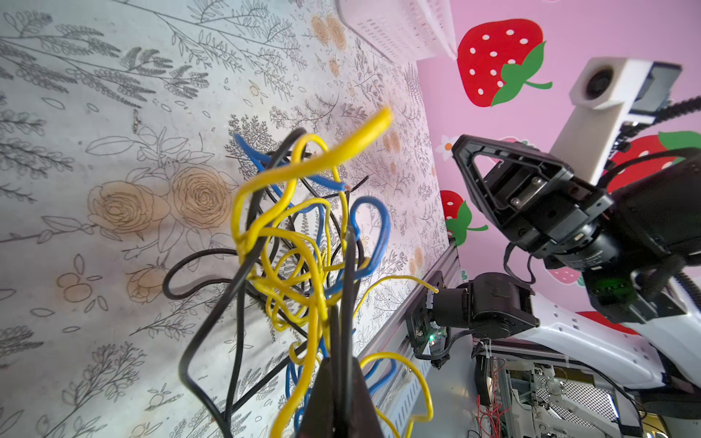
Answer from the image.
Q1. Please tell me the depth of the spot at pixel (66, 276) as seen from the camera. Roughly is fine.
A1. ~11 centimeters

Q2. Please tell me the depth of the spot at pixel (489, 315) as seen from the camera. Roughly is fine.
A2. ~37 centimeters

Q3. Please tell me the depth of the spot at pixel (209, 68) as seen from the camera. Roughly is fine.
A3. ~17 centimeters

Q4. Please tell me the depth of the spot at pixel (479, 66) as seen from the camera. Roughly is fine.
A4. ~59 centimeters

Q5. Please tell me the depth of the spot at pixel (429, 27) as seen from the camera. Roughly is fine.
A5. ~32 centimeters

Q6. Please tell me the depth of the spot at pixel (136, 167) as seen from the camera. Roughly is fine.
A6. ~13 centimeters

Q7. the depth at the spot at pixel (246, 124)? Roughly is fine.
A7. ~19 centimeters

